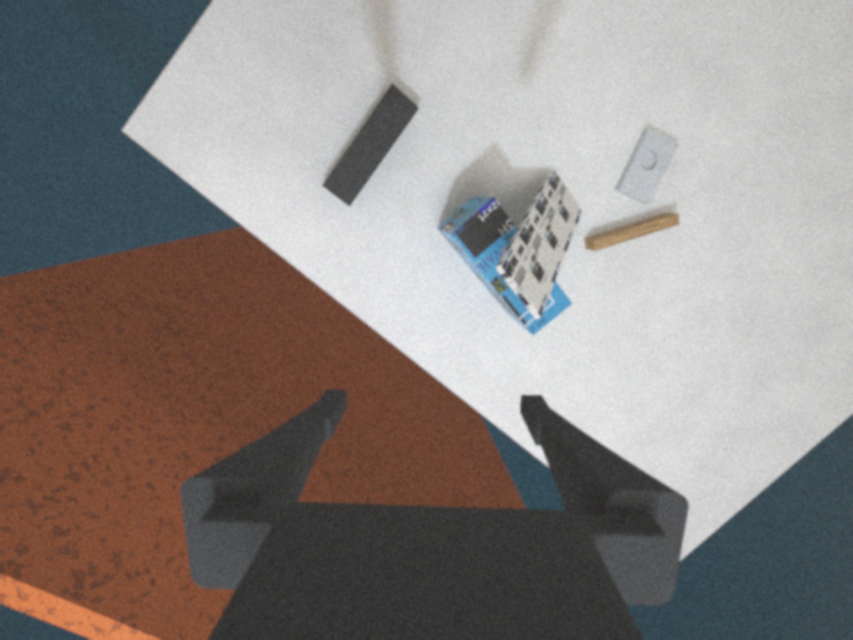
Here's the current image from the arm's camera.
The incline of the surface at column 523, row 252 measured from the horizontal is 46°.
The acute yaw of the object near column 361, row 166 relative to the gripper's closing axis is 53°.
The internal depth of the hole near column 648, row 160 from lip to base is 0.6 cm.
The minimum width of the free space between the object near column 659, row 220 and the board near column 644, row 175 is 1.7 cm.
